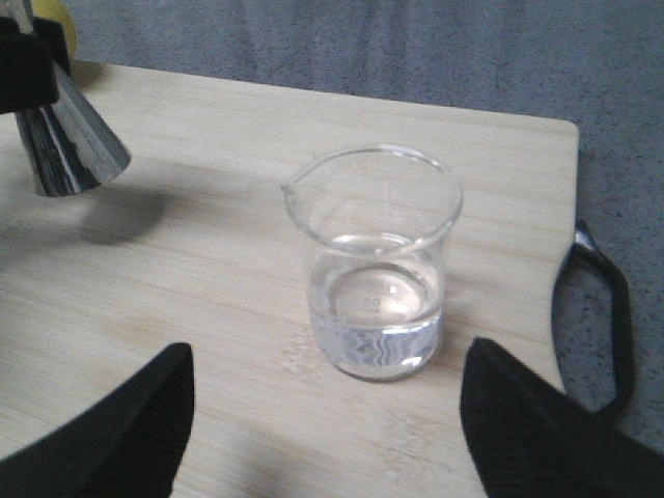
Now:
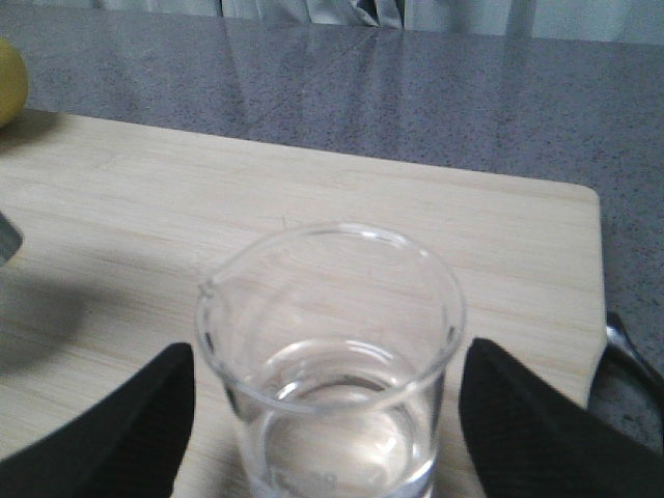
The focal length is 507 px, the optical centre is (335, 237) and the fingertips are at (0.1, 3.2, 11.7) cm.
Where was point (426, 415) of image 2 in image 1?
[435, 283]
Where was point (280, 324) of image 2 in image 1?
[334, 218]
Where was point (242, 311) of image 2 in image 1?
[309, 210]
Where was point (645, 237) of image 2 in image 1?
[617, 163]
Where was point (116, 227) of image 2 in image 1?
[175, 161]
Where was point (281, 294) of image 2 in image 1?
[334, 198]
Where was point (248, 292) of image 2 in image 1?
[313, 194]
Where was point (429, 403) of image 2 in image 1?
[436, 274]
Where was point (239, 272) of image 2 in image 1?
[306, 179]
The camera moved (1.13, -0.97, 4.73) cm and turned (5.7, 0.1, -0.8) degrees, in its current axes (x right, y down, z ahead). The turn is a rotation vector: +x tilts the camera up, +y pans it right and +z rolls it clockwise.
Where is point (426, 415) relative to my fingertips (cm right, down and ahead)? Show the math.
In image 1: (435, 283)
Lens distortion: small
Corrected for the turn = (435, 283) rotated by (-5.7, -0.1, 0.8) degrees = (434, 336)
Parallax in y = 336 − 415 = -79 px
Pixels from centre = 336 − 237 = 99 px
Depth = (focal length × move down − pixels from centre × move ahead) / parallax = (507 × (-0.97) − 99 × 4.73) / (-79) = (-491.79 − 468.27) / (-79) = -960.06 / (-79) = 12.2 cm
Right of the camera = (x − centre x) × depth / focal length = (426 − 335) × 12.2 / 507 = 2.2 cm
Down from the camera = (y − centre y) × depth / focal length = (415 − 237) × 12.2 / 507 = 4.3 cm
From the fingertips = (right, down, depth) − fingertips = (2.2, 4.3, 12.2) − (0.1, 3.2, 11.7) = (2.1, 1.1, 0.5) cm
Between the fingers? maybe
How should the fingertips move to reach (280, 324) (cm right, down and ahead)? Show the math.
In image 1: (334, 218)
Lens distortion: small
Corrected for the turn = (334, 218) rotated by (-5.7, -0.1, 0.8) degrees = (333, 268)
Parallax in y = 268 − 324 = -56 px
Pixels from centre = 268 − 237 = 31 px
Depth = (focal length × move down − pixels from centre × move ahead) / parallax = (507 × (-0.97) − 31 × 4.73) / (-56) = (-491.79 − 146.63) / (-56) = -638.42 / (-56) = 11.4 cm
Right of the camera = (x − centre x) × depth / focal length = (280 − 335) × 11.4 / 507 = -1.2 cm
Down from the camera = (y − centre y) × depth / focal length = (324 − 237) × 11.4 / 507 = 2.0 cm
From the fingertips = (right, down, depth) − fingertips = (-1.2, 2.0, 11.4) − (0.1, 3.2, 11.7) = (-1.3, -1.2, -0.3) cm
Between the fingers? maybe
